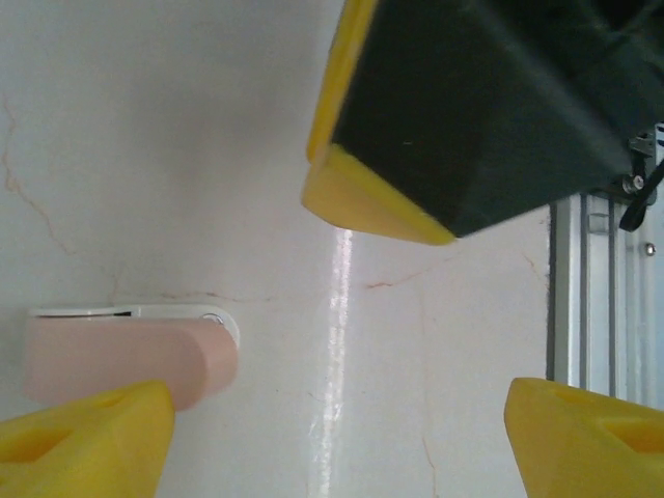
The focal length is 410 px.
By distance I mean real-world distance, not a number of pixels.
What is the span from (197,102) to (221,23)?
3.7cm

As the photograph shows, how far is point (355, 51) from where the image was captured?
72 mm

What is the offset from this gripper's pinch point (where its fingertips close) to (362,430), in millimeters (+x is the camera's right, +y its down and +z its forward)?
(12, 47, 90)

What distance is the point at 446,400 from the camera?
204 millimetres

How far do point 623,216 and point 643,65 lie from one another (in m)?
0.260

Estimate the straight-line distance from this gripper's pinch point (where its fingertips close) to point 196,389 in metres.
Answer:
0.043

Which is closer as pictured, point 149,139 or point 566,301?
point 149,139

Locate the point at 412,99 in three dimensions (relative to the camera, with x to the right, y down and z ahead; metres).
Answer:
(0.013, -0.025, 0.069)

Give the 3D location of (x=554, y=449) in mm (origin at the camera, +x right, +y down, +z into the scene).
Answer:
(41, 37, 74)

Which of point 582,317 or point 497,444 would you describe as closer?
point 497,444

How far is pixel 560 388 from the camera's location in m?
0.083

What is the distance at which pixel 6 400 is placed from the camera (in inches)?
5.10

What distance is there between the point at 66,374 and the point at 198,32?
0.445 ft

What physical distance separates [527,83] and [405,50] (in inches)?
0.82

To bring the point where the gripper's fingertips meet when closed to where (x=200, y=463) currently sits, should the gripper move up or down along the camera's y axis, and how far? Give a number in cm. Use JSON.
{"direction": "down", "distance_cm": 4.6}

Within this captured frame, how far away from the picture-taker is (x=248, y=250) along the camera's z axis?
0.167 metres

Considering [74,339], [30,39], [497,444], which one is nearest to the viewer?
[74,339]

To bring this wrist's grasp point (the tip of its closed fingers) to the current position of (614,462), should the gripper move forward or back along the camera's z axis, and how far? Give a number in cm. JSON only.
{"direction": "back", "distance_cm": 3.5}

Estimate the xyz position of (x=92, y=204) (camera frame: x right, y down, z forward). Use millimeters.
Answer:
(-85, -16, 144)

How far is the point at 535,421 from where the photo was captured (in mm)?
81

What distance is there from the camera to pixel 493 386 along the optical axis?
0.717ft

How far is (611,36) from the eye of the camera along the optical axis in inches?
2.63

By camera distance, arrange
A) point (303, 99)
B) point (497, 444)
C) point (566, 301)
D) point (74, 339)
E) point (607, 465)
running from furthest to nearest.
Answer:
point (566, 301) > point (497, 444) > point (303, 99) > point (74, 339) > point (607, 465)

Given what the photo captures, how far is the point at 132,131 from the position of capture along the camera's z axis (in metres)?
0.152

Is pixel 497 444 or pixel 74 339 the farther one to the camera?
pixel 497 444

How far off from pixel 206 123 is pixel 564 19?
133 millimetres

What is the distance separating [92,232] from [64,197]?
0.015 meters
